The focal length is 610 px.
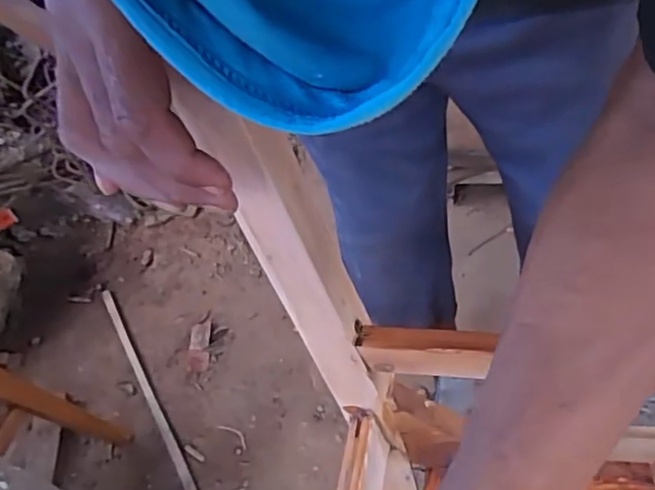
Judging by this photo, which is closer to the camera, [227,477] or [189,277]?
[227,477]

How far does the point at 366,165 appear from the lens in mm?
608

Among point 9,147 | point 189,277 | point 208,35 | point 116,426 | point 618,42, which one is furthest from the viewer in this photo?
point 9,147

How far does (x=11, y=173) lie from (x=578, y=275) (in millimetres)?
1559

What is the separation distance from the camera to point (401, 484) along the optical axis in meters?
0.52

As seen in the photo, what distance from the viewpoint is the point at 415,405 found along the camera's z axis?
18.26 inches

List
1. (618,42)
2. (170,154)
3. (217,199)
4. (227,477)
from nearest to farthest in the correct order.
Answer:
(170,154), (217,199), (618,42), (227,477)

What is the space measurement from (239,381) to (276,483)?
24.0 cm

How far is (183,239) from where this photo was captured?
1.53 metres

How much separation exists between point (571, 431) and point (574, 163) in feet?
0.43

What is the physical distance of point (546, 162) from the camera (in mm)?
563

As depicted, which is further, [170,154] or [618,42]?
[618,42]

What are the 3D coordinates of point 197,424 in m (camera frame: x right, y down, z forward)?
(-0.234, 0.343, 1.187)

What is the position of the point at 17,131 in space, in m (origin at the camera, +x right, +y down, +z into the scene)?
(-0.718, -0.259, 1.662)

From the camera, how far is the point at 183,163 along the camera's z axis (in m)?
0.27

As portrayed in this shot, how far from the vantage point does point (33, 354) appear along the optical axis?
1.39 m

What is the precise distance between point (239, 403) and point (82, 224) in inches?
28.13

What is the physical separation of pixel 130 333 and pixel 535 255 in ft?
4.01

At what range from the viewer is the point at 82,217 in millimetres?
1655

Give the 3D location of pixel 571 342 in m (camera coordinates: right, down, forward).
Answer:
(0.102, 0.041, 0.240)

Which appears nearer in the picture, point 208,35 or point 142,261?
point 208,35

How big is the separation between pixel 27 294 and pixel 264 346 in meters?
0.58

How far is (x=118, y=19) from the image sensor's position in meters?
0.25
